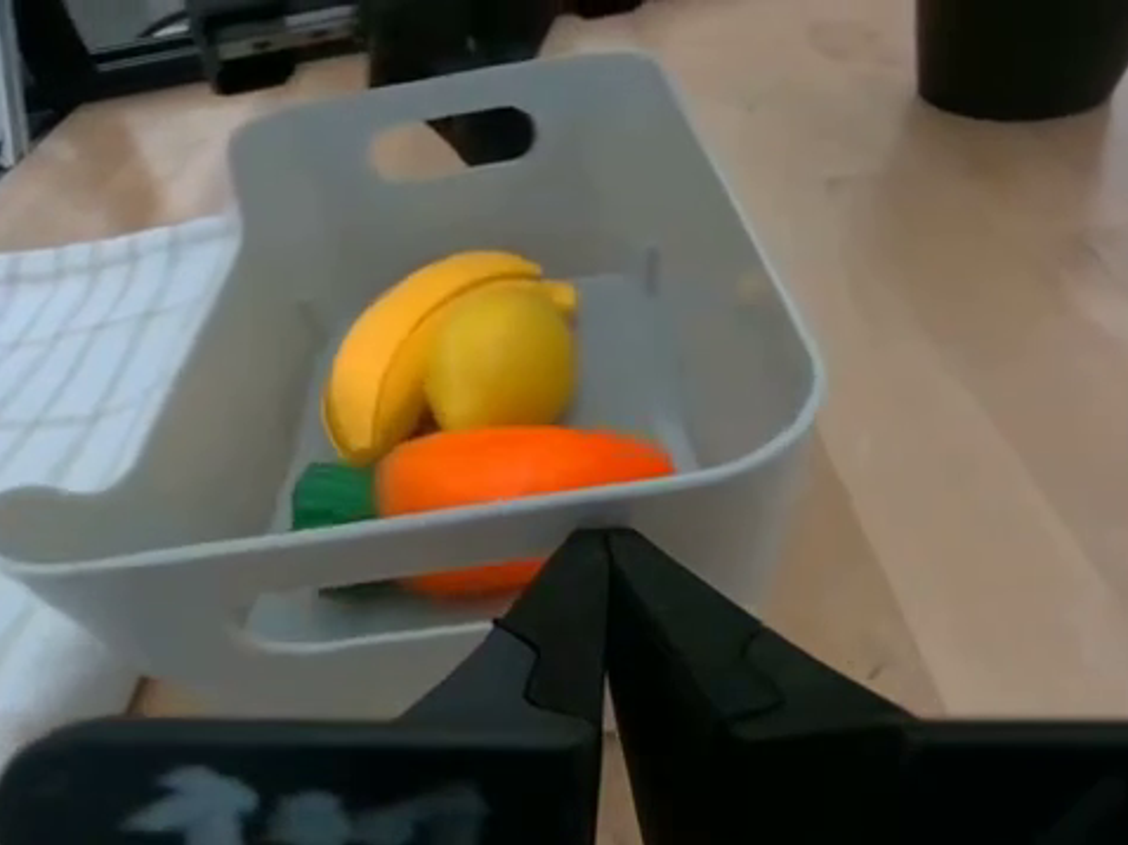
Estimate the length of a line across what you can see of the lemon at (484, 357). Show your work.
Actual size ~ 4.0 cm
Opposite edges: (430, 357), (574, 357)
Size in the image = 574 - 430 = 144 px
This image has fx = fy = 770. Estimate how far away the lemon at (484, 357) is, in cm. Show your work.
Distance = focal length * actual size / size in the image = 770 * 4.0 / 144 = 21.4 cm
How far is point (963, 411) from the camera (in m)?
0.211
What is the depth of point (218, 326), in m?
0.210
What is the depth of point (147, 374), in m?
0.270
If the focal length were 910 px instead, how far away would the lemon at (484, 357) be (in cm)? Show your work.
Distance = focal length * actual size / size in the image = 910 * 4.0 / 144 = 25.3 cm
